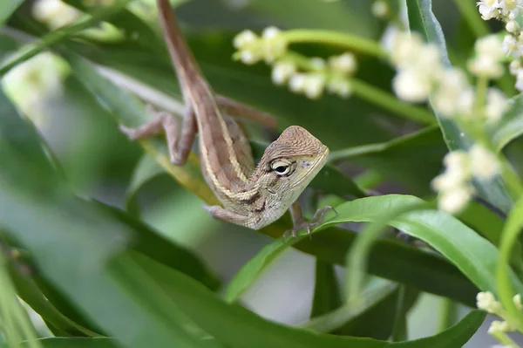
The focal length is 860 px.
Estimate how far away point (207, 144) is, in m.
0.191
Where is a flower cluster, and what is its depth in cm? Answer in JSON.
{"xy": [296, 64], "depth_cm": 17.9}
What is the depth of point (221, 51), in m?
0.200
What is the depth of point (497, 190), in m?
0.145
